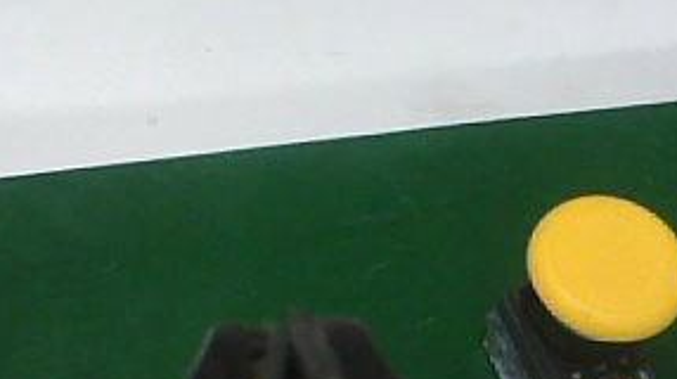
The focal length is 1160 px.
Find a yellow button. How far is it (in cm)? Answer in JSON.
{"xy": [611, 273], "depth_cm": 27.5}
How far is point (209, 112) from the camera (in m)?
0.472
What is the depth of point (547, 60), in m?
0.486
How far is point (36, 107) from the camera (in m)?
0.472
